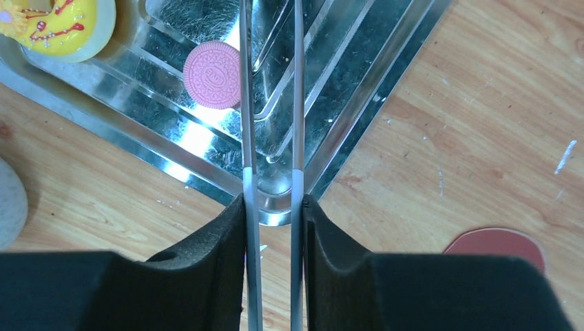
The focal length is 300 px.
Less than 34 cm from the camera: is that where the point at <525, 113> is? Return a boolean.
True
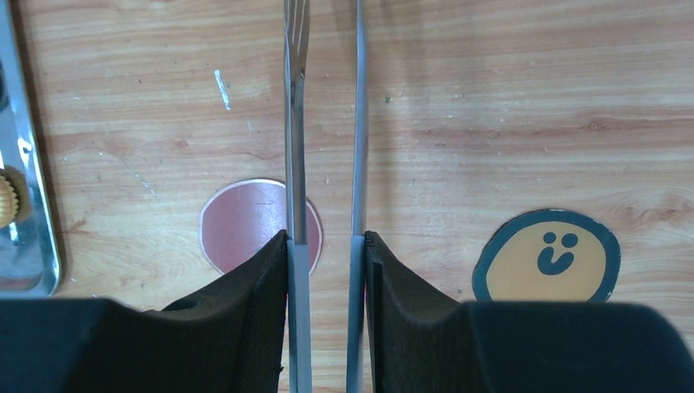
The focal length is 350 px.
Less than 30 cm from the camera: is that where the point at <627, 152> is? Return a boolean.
True
